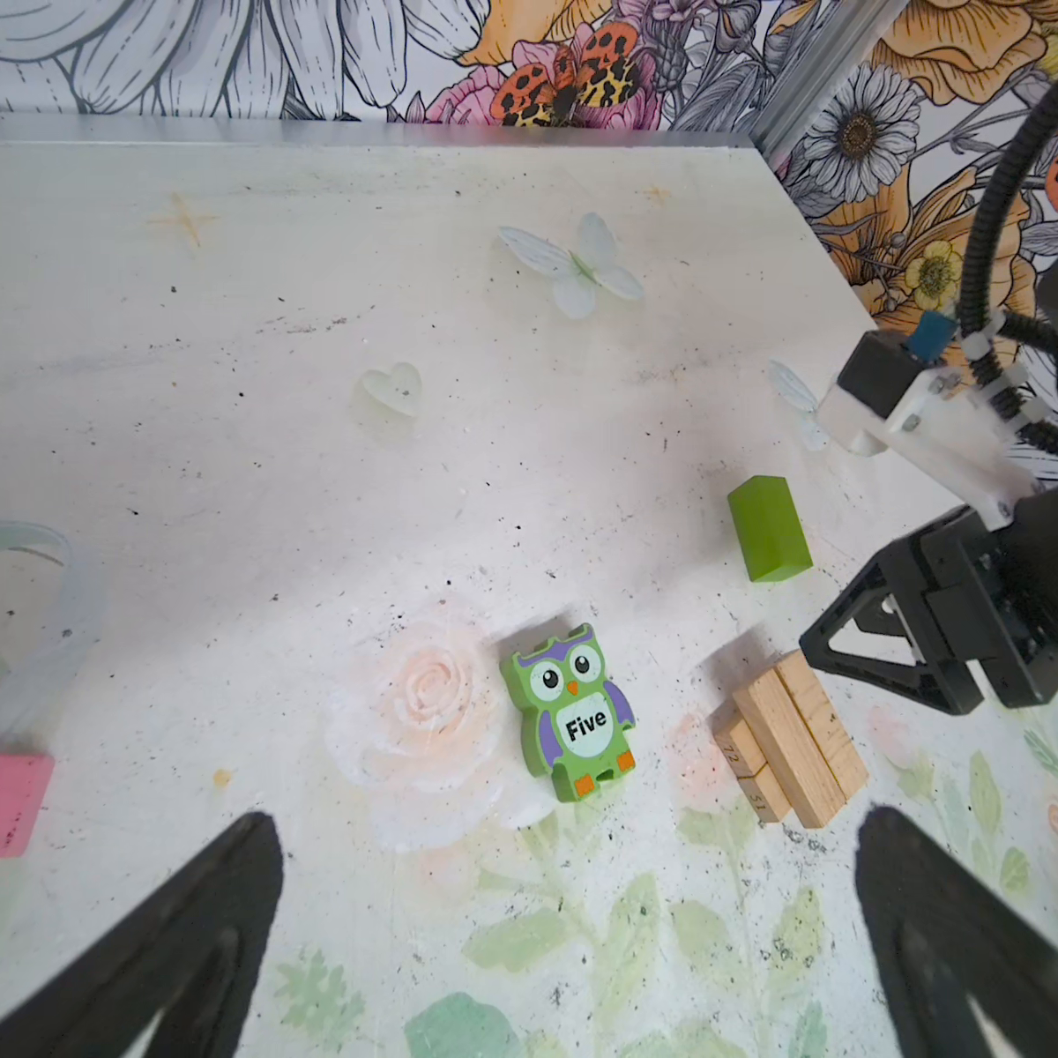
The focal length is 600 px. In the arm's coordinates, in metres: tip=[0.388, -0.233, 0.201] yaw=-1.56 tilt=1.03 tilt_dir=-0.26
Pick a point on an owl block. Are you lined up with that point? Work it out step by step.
Owl block: pixel (573, 707)
Spot straight below the gripper: (378, 862)
Offset right in the image: about 0.080 m
Offset up in the image: about 0.061 m
Image right, in the arm's axes = (cos(yaw), sin(yaw)) = (cos(-1.56), sin(-1.56)) = (0.011, -1.000)
Image up, in the arm's axes = (-sin(yaw), cos(yaw)) = (1.000, 0.011)
Move = offset right * image right + offset up * image up = 0.080 * (0.011, -1.000) + 0.061 * (1.000, 0.011) = (0.062, -0.079) m
New position = tip + move = (0.388, -0.233) + (0.062, -0.079) = (0.450, -0.312) m
Length of the move = sqrt(0.062^2 + (-0.079)^2) = 0.100 m
Lined up (within 0.02 m)? 0.100 >= 0.02, so no
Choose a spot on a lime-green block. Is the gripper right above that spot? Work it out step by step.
Lime-green block: pixel (762, 504)
Spot straight below the gripper: (378, 862)
Offset right in the image: about 0.211 m
Offset up in the image: about 0.190 m
Image right, in the arm's axes = (cos(yaw), sin(yaw)) = (cos(-1.56), sin(-1.56)) = (0.011, -1.000)
Image up, in the arm's axes = (-sin(yaw), cos(yaw)) = (1.000, 0.011)
Move = offset right * image right + offset up * image up = 0.211 * (0.011, -1.000) + 0.190 * (1.000, 0.011) = (0.192, -0.209) m
New position = tip + move = (0.388, -0.233) + (0.192, -0.209) = (0.580, -0.442) m
Length of the move = sqrt(0.192^2 + (-0.209)^2) = 0.284 m
Lined up (within 0.02 m)? 0.284 >= 0.02, so no
